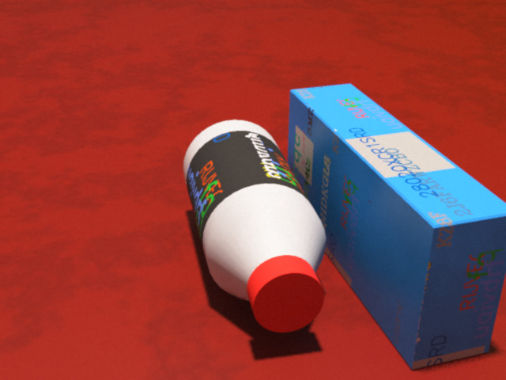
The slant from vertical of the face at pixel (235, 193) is 63°.
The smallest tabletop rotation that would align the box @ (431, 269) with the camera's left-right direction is 72°.
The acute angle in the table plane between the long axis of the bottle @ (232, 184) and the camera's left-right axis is 78°.
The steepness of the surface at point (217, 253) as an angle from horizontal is 80°.
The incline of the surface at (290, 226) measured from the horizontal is 36°.
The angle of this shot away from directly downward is 62°.
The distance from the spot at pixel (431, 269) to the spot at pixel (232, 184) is 0.10 meters.
